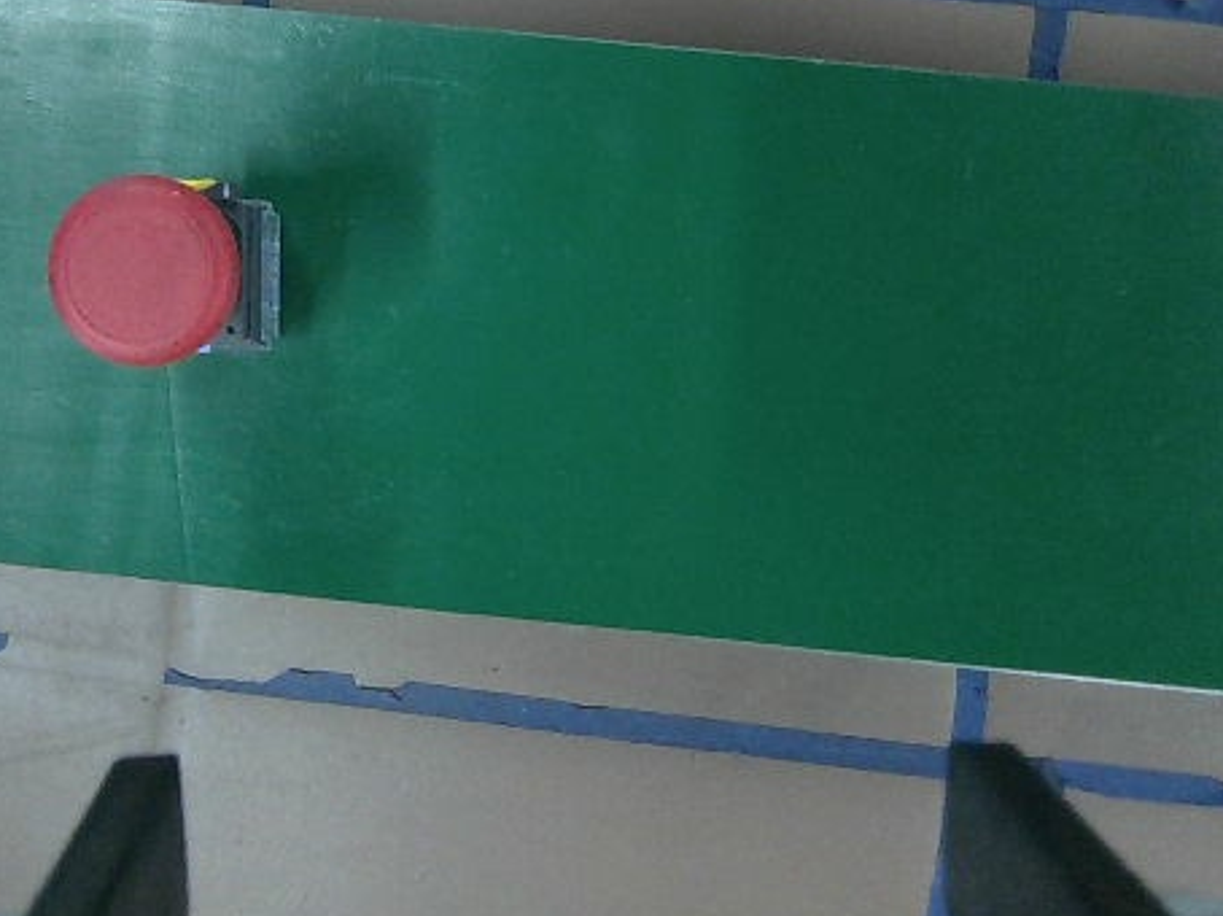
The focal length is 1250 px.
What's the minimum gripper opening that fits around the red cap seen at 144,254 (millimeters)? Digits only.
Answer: 40
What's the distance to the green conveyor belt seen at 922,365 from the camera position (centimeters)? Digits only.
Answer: 31.9
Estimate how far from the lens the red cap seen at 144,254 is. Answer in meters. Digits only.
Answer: 0.260
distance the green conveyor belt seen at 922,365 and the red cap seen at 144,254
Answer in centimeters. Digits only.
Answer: 19.4
